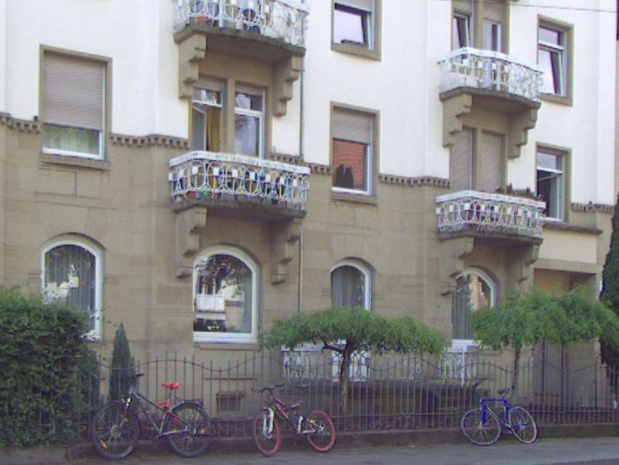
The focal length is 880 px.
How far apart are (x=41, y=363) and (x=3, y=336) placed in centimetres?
65

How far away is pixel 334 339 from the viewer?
19.0 m

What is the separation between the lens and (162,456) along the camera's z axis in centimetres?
1124

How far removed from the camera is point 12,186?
1702cm

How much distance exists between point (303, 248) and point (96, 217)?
5.42 metres

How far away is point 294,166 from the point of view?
19.6 metres

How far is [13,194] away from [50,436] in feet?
24.2

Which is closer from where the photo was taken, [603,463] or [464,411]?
[603,463]

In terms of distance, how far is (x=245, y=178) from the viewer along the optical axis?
18.9m

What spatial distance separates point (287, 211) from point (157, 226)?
2942mm

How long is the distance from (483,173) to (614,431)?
9.25m

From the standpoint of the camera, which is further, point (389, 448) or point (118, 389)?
point (389, 448)

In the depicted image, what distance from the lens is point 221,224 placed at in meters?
19.5

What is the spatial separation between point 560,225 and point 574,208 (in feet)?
3.96

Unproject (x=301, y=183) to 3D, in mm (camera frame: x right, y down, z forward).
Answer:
(-248, -1021, 19743)

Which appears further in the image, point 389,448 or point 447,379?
point 447,379

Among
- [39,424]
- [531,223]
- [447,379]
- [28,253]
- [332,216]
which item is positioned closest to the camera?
[39,424]

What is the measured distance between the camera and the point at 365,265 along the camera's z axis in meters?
22.6

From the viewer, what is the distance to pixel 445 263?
75.6 feet

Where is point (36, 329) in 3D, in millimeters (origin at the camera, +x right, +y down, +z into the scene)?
(-3463, 1148, 10728)

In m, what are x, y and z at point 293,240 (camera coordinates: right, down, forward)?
(-0.43, 0.18, 20.77)

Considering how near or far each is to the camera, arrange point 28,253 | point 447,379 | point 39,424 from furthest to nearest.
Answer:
point 447,379, point 28,253, point 39,424

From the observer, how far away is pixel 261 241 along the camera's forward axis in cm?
2008
